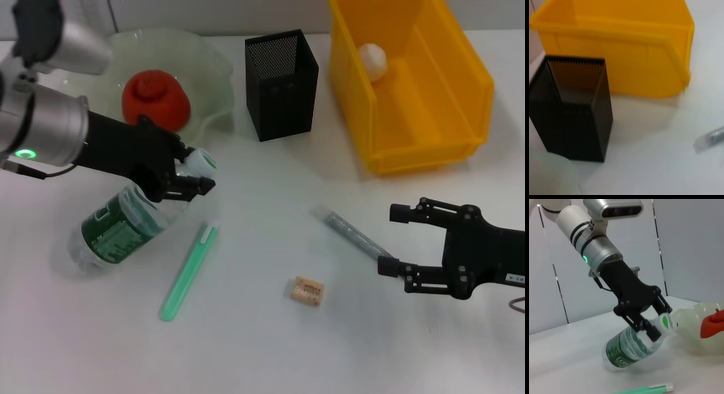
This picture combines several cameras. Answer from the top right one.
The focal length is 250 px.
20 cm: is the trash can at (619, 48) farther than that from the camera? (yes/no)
yes

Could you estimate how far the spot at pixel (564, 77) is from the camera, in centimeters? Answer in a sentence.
The camera is separated from the spot at pixel (564, 77) by 31.6 cm.

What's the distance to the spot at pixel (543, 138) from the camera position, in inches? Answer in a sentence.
The distance between the lens and the spot at pixel (543, 138) is 11.6 in.

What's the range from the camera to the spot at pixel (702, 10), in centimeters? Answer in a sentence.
The depth of the spot at pixel (702, 10) is 59.7 cm.

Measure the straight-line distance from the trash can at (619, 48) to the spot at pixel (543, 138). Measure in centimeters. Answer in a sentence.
The distance separating the trash can at (619, 48) and the spot at pixel (543, 138) is roughly 14.6 cm.

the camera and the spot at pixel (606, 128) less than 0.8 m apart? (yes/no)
yes

